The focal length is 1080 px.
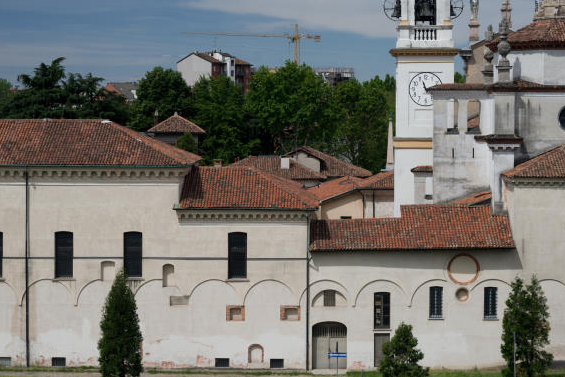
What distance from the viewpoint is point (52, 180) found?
4015 cm

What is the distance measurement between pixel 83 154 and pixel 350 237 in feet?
34.1

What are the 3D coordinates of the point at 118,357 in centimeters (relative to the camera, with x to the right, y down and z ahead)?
(-523, 539, 3482)

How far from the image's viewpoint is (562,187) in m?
38.5

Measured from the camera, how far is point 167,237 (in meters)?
40.0

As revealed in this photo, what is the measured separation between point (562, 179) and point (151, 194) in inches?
587

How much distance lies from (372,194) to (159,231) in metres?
24.9

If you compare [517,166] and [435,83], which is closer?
[517,166]

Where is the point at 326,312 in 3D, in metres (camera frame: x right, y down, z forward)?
(1.60, 4.50, 39.47)

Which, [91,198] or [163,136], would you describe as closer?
[91,198]

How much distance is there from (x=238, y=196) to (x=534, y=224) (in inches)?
426

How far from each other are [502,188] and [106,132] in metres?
15.3

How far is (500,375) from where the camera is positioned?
3694 centimetres

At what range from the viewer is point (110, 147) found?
40788mm

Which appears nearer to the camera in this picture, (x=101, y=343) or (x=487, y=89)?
(x=101, y=343)

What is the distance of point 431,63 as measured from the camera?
194ft

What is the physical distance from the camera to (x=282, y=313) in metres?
39.6

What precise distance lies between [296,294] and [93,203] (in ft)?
27.0

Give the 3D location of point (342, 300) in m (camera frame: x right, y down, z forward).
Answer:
(2.19, 4.07, 39.47)

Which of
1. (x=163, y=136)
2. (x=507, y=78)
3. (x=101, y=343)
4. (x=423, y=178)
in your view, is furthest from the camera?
(x=163, y=136)

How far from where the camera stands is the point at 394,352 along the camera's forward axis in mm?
35254

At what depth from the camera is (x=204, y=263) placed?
39.9 m

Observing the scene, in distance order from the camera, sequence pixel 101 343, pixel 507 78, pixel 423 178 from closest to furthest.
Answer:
pixel 101 343
pixel 507 78
pixel 423 178
